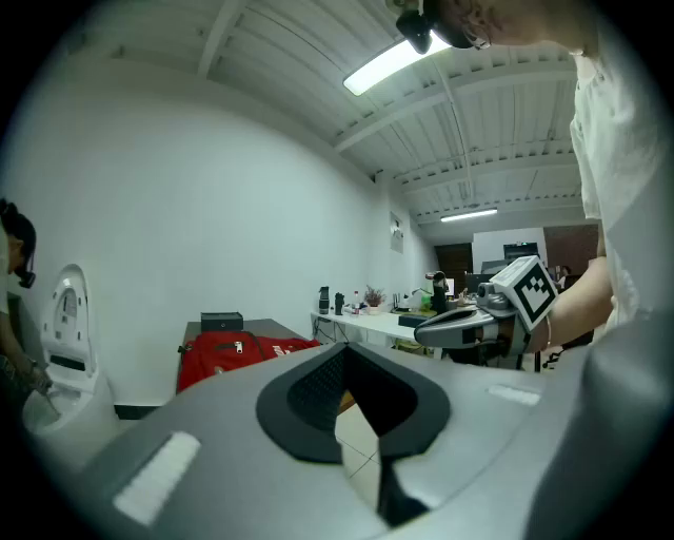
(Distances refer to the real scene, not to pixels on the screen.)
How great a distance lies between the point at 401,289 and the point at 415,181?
1.939 metres

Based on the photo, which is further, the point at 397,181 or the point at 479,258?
the point at 479,258

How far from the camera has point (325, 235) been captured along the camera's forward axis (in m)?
1.626

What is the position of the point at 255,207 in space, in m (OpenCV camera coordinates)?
(-0.655, -0.475, 1.094)

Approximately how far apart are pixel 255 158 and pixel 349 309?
156.9cm

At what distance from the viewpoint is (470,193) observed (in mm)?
2362

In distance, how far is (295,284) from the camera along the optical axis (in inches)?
53.18

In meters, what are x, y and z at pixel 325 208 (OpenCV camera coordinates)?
(-0.155, -0.647, 1.628)

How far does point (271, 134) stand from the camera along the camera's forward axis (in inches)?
45.27

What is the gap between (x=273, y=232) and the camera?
1207 mm

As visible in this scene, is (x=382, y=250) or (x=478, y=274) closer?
(x=382, y=250)

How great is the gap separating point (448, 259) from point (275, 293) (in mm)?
5146

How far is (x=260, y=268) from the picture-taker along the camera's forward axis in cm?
112.8

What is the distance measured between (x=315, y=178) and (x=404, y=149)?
1.405 m

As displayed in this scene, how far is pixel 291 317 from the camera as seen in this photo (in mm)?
1301

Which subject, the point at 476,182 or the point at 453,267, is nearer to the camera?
the point at 476,182

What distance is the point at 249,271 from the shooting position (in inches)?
41.82

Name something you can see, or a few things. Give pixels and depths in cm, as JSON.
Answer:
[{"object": "backpack", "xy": [234, 351], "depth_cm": 35.1}]
